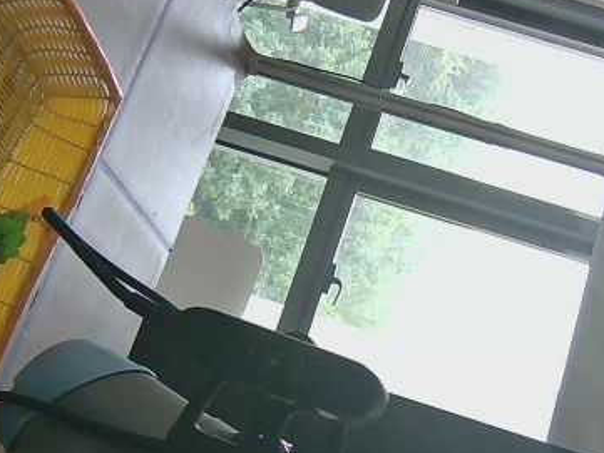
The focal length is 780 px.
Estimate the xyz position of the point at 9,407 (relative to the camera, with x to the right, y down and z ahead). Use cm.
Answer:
(-17.0, 10.6, 46.6)

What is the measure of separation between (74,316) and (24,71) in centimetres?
40.1

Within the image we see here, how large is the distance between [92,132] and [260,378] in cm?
59.8

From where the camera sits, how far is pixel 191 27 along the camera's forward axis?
1196 millimetres

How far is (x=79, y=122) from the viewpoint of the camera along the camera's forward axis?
2.783 ft

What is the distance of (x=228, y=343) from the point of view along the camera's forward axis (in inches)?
12.41

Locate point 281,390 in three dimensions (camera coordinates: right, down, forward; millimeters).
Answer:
(-8, 66, 310)

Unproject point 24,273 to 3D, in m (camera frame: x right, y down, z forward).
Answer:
(-0.272, 0.047, 0.795)

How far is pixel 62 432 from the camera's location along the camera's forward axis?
425 mm

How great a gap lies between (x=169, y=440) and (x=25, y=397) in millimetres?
135

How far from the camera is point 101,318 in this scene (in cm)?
117.7

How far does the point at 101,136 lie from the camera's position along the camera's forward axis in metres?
0.86

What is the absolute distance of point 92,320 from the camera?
3.776ft

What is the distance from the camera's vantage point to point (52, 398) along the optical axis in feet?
1.45

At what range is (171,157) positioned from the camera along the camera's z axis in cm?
127.7

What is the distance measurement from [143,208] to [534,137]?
0.69 m
